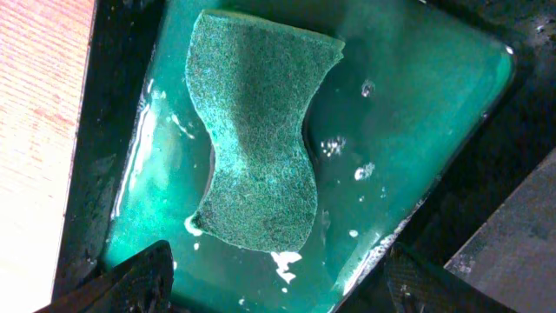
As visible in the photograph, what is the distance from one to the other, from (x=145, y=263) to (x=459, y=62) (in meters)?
0.16

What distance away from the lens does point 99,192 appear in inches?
6.50

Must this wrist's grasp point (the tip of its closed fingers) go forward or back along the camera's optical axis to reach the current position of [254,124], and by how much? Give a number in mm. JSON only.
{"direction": "forward", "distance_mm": 47}

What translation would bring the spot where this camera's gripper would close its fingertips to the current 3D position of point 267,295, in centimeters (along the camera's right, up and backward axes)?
(-0.9, -6.9, -11.3)

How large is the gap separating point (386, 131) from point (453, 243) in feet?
0.22

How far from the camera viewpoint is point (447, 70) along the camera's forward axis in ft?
0.46

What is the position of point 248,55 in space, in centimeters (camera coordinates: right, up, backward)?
(-1.5, 4.7, -13.2)

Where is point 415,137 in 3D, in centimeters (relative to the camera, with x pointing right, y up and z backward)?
(7.5, 1.1, -15.5)

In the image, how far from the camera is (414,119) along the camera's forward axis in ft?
0.50

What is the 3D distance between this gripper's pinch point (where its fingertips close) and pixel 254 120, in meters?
0.07

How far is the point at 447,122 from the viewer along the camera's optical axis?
0.15 m

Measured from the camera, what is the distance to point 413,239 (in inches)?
6.60

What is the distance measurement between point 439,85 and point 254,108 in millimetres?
95

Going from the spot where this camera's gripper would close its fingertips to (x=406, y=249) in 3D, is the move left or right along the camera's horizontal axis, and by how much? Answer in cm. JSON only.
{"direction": "right", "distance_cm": 3.9}

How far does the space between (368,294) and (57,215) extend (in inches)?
8.93

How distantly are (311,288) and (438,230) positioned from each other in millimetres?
96

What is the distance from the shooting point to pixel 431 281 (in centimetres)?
7.0

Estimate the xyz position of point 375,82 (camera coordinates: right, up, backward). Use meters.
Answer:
(0.050, 0.039, -0.146)

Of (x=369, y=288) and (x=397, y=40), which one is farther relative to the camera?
(x=369, y=288)

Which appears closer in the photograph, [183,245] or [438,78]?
[438,78]

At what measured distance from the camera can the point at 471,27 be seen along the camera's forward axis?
13.3 centimetres

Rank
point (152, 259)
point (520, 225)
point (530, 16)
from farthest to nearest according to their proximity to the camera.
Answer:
point (520, 225) > point (530, 16) > point (152, 259)

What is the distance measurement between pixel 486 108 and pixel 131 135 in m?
0.20

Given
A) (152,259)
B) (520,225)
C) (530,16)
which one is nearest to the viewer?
(152,259)

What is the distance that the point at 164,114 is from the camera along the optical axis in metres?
0.16

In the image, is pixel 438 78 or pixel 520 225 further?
pixel 520 225

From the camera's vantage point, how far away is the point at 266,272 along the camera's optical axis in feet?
0.66
